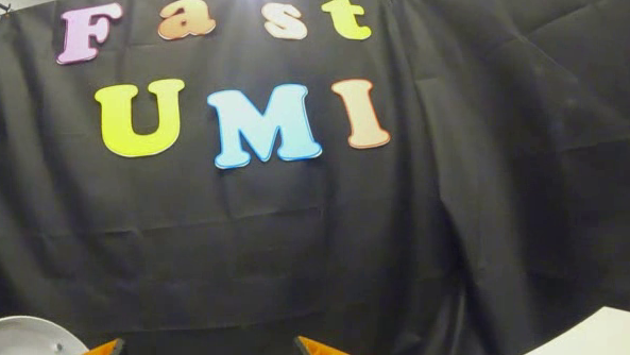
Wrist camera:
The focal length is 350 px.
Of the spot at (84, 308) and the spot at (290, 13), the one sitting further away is the spot at (290, 13).
